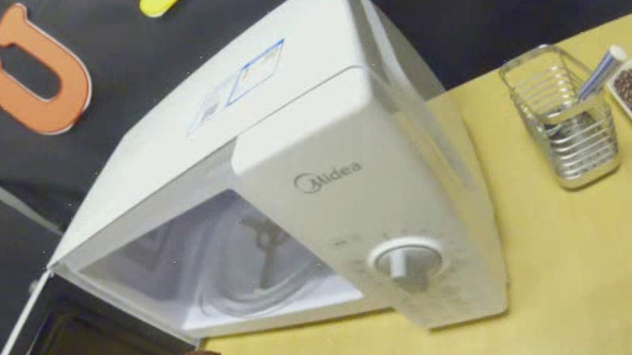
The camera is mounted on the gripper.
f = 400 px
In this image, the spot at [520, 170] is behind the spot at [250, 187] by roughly 194 mm.
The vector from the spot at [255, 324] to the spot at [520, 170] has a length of 371 mm.
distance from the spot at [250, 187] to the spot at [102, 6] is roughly 625 mm
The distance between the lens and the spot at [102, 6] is 580 mm.
